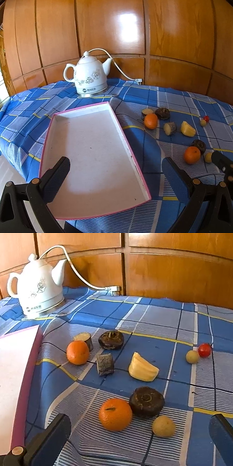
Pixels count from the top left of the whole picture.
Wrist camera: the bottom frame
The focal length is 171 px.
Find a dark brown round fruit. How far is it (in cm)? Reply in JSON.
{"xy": [146, 402], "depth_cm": 20.6}
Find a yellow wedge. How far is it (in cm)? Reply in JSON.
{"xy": [143, 367], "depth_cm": 25.1}
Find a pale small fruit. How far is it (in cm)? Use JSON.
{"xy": [192, 356], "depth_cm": 28.7}
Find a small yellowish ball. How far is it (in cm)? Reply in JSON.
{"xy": [164, 426], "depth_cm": 18.4}
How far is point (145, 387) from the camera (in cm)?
22.5
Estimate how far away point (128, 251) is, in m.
0.457
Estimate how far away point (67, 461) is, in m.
0.139
